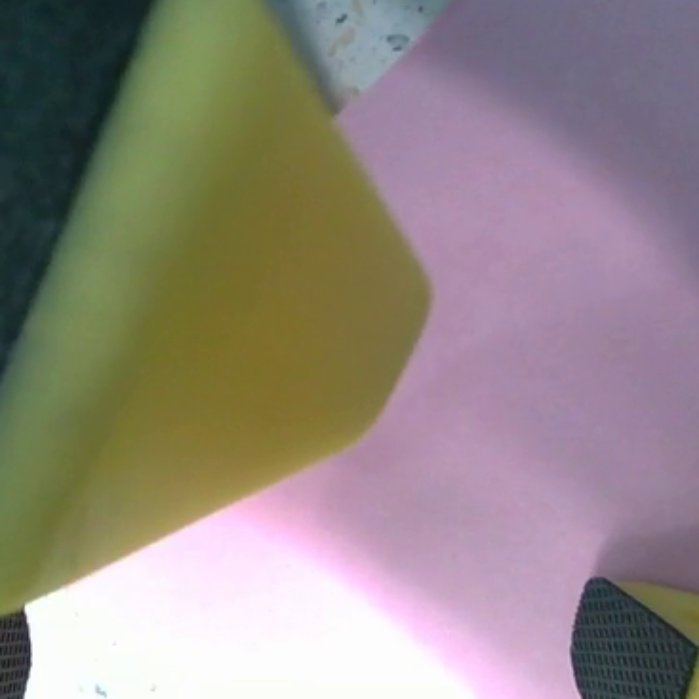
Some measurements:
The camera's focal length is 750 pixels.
Input: Along the gripper's pointing direction, would the pink paper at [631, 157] lie beyond a 5 cm advance? True or false?
Output: False
Input: to point at the pink paper how must the gripper move in left right and up down
Output: Approximately 3.8 cm right and 5.3 cm up.
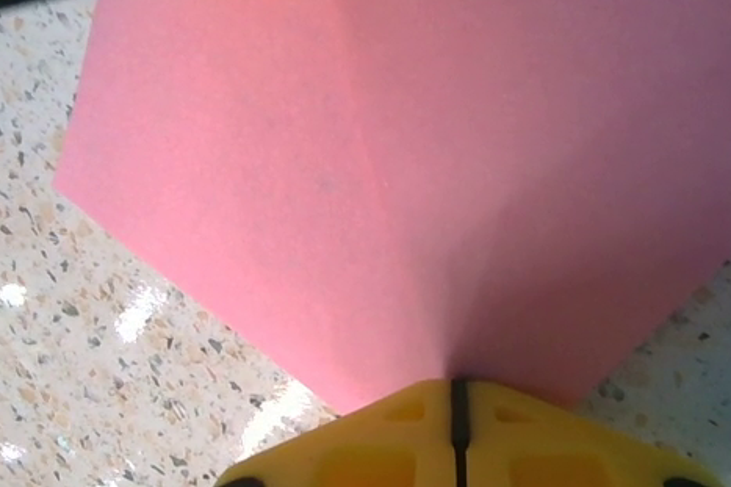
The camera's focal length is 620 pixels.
Input: to point at the pink paper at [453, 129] how must the gripper move in left right and up down
Output: Approximately 0.1 cm left and 4.3 cm up.
